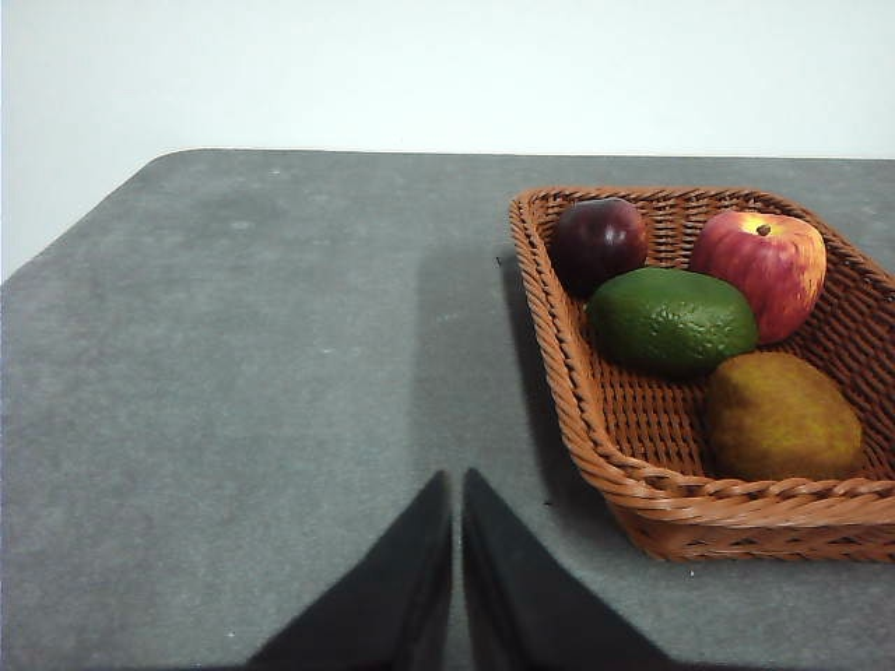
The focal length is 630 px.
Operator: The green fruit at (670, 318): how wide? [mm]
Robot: Close to 57 mm.
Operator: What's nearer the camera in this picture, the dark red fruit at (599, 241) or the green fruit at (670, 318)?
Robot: That's the green fruit.
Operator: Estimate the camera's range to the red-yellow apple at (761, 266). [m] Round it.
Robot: The camera is 0.34 m from the red-yellow apple at (761, 266).
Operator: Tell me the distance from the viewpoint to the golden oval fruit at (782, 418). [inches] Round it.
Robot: The golden oval fruit at (782, 418) sits about 10 in away.
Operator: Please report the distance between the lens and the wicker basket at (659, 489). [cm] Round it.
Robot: That's 22 cm.
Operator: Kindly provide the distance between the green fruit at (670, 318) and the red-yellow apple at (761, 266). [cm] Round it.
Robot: Close to 6 cm.
